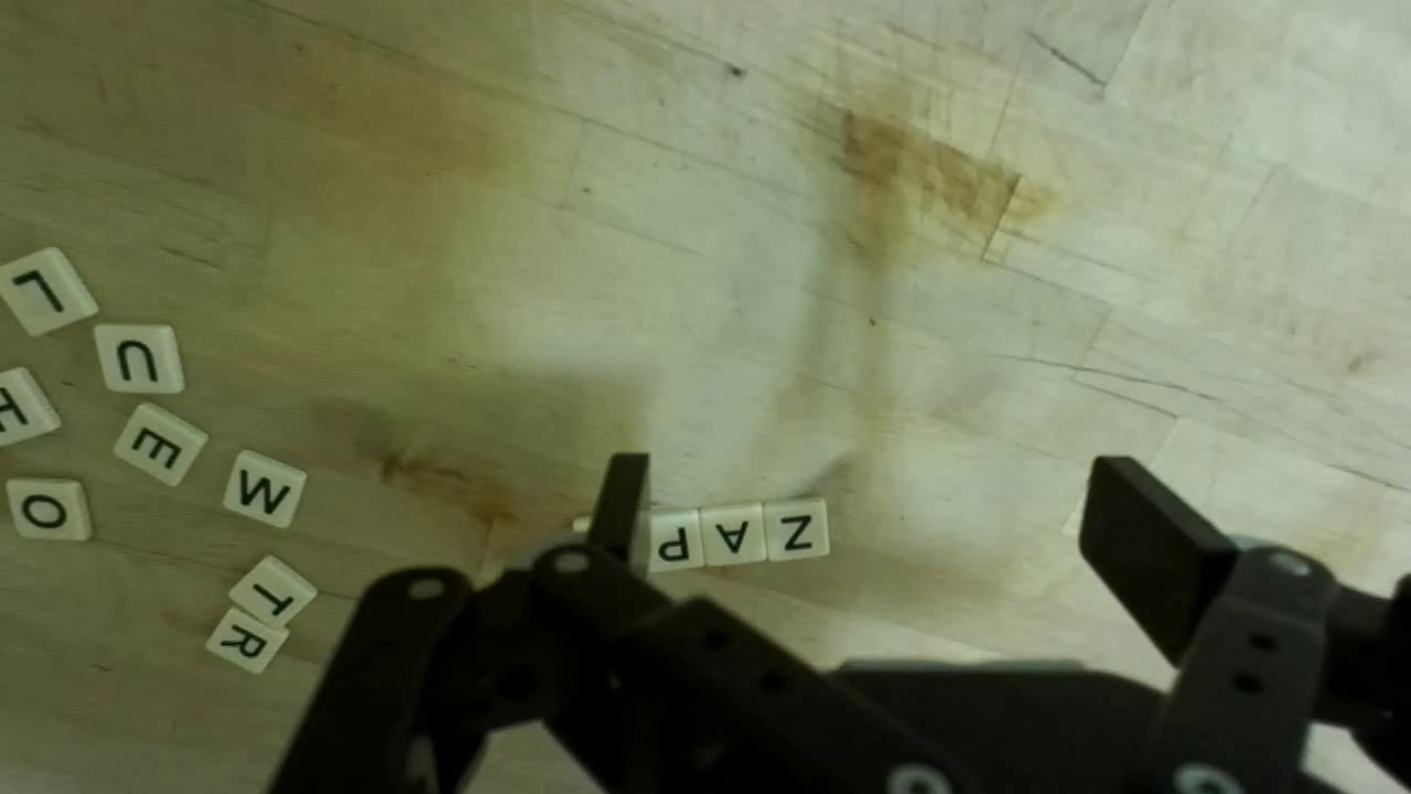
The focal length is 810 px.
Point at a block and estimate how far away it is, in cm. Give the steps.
Location: (46, 296)
Opposite edges: (31, 255), (58, 327)
Span in the image = √((58 - 31)² + (327 - 255)²) = 77 px
Physical span ≈ 1.9 cm
Distance from the camera = focal length · physical span / span in the image = 810 · 1.9 / 77 = 20.0 cm
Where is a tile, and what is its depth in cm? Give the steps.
Location: (139, 356)
Opposite edges: (99, 358), (180, 358)
Span in the image = 180 - 99 = 81 px
Physical span ≈ 2.0 cm
Distance from the camera = focal length · physical span / span in the image = 810 · 2.0 / 81 = 20.0 cm
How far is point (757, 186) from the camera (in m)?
0.208
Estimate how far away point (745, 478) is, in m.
0.239
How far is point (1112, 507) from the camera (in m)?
0.149
